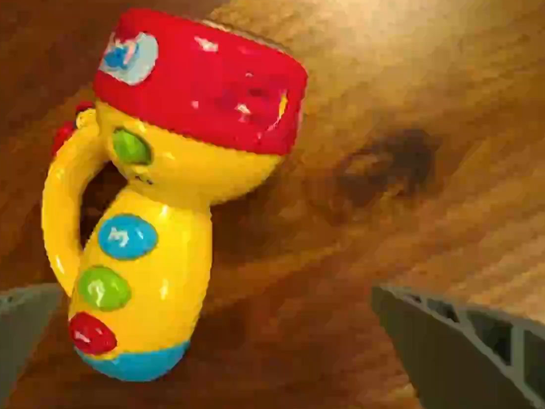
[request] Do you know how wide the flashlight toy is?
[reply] Somewhere near 7.6 centimetres.
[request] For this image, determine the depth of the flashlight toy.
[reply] About 16.9 centimetres.
